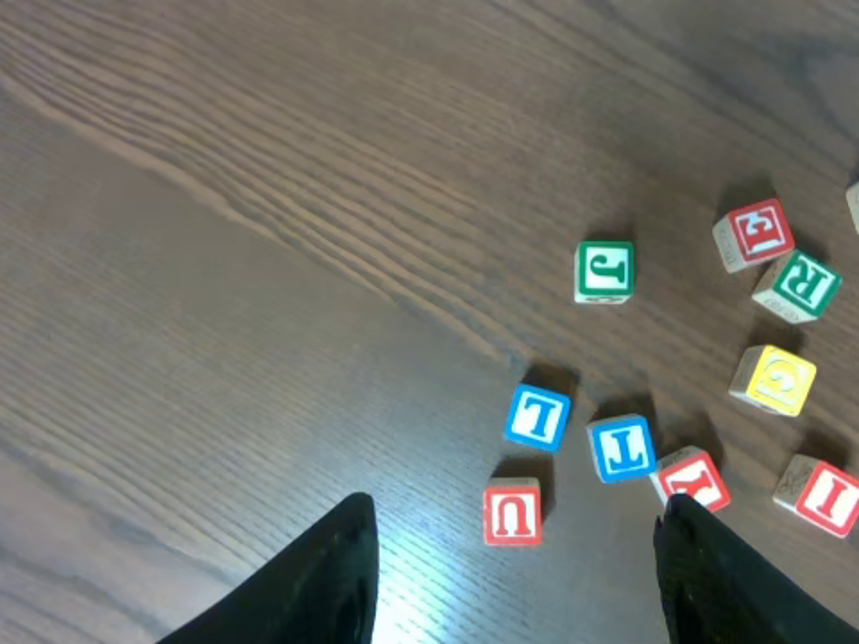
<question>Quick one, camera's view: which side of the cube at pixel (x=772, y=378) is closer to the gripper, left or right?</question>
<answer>left</answer>
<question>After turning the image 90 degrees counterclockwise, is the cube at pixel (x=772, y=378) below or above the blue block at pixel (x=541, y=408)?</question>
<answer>above</answer>
